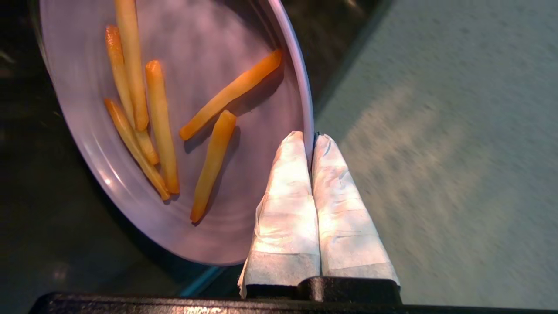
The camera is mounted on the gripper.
Query: How far off is the spot at pixel (532, 206) from whoever took this picture? No need to be exact.
Result: ~17 cm
Query: the spot at pixel (97, 75) further from lens than the spot at pixel (542, 77)
Write 1 for yes and 0 for no.
Result: 1
Query: The spot at pixel (358, 32) is how far from the camera? No need to be exact.
Result: ~18 cm
Query: Which of the spot at pixel (490, 240) and the spot at pixel (247, 76) is the camera farther from?
Result: the spot at pixel (490, 240)
Query: If I'm looking through this camera, how far away is the spot at pixel (148, 25)? No need to be exact.
Result: ~17 cm
Query: Work out how far the spot at pixel (247, 76) is from the spot at pixel (97, 75). No need to be exact.
Result: ~13 cm
